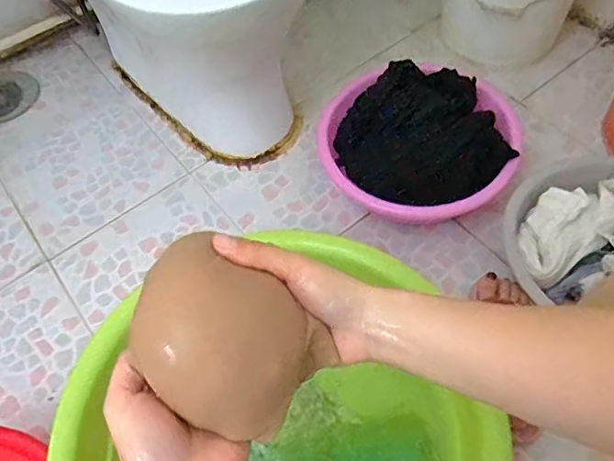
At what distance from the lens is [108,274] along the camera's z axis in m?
0.932

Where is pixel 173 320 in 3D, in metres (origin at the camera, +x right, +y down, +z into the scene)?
(-0.083, 0.056, 0.333)

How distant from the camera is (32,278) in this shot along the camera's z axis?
3.076ft

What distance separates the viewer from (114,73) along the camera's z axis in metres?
1.187

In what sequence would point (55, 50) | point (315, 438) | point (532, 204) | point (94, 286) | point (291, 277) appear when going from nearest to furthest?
point (291, 277), point (315, 438), point (532, 204), point (94, 286), point (55, 50)

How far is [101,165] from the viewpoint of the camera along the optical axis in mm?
1051

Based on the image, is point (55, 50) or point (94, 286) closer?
point (94, 286)

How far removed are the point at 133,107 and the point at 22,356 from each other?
535 millimetres

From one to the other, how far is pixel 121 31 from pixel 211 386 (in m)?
0.889

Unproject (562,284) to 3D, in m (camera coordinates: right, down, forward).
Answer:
(0.390, 0.082, 0.824)

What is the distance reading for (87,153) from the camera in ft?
3.510

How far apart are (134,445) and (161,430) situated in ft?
0.055

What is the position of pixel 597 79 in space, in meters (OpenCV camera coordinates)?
(0.553, -0.288, 1.028)

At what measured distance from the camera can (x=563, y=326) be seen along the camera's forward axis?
308 mm

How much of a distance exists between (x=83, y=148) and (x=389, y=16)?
68.6 cm

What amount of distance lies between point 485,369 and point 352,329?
90mm

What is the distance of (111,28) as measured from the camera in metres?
1.042

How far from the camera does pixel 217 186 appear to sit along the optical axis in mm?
1013

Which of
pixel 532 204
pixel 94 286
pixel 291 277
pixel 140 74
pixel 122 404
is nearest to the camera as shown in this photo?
pixel 122 404

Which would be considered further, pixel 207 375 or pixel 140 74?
pixel 140 74

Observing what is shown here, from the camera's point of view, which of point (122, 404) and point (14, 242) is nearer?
point (122, 404)

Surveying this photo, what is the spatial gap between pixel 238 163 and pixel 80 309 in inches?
15.16

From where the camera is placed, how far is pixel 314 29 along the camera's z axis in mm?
1157
